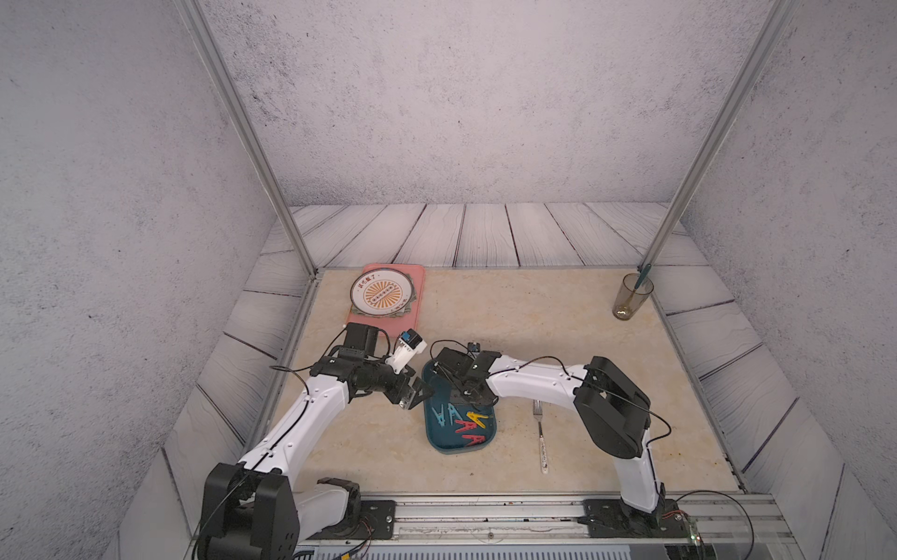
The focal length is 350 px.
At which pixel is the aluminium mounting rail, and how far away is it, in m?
(541, 518), 0.759 m
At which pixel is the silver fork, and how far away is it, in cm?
(538, 412), 90.5 cm
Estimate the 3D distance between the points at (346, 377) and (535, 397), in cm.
31.1
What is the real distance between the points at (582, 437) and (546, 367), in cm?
39.2
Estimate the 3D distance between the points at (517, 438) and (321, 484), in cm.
45.0
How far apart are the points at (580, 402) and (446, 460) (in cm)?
45.4
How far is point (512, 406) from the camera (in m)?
0.915
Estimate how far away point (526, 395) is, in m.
0.594
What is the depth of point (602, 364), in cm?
53.7
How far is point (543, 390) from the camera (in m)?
0.558
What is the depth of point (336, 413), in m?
0.558
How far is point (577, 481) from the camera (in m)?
0.800
